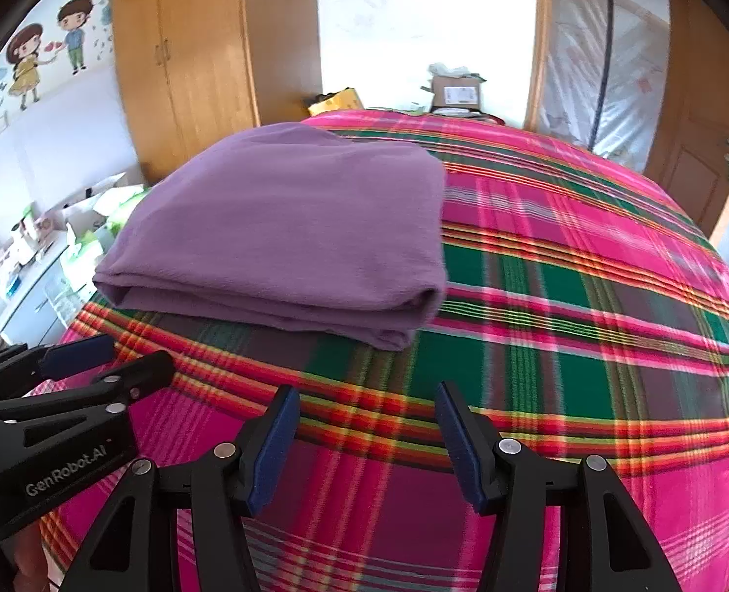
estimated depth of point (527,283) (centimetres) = 16.8
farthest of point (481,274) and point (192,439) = point (481,274)
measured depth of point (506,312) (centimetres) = 15.3
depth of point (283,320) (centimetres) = 14.2
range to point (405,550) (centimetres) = 7.8
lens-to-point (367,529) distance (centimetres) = 8.5
